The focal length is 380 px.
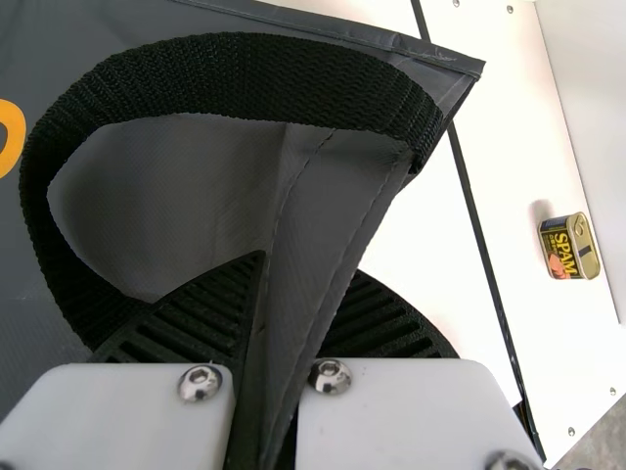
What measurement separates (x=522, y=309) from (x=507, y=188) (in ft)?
0.580

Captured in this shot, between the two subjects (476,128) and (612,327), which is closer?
(476,128)

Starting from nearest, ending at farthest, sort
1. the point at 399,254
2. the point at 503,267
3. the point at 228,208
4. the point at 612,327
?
the point at 228,208
the point at 399,254
the point at 503,267
the point at 612,327

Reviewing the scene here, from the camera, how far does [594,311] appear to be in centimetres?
62.9

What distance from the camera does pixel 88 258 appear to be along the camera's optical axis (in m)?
0.247

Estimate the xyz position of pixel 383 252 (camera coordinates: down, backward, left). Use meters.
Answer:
(0.026, -0.437, -0.081)

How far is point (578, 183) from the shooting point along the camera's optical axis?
25.70 inches

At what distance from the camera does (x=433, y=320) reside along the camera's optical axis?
0.461 meters

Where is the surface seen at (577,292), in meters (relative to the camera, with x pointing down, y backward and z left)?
(0.102, -0.613, -0.429)

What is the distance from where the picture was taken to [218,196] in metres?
0.261

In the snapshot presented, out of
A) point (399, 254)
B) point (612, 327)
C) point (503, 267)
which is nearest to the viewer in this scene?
point (399, 254)

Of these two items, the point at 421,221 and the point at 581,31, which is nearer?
the point at 421,221

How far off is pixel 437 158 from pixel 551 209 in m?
0.250

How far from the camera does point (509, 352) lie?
51.9 centimetres

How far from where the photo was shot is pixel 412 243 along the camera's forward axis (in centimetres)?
45.8

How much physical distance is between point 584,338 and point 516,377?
0.596 ft

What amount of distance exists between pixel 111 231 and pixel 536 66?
0.693m

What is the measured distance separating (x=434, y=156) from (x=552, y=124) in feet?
0.961

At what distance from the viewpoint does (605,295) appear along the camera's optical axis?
0.653 m

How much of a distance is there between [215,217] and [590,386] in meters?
0.663

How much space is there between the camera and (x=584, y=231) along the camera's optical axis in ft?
1.869

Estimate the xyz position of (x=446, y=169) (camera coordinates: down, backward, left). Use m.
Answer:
(-0.078, -0.502, -0.176)
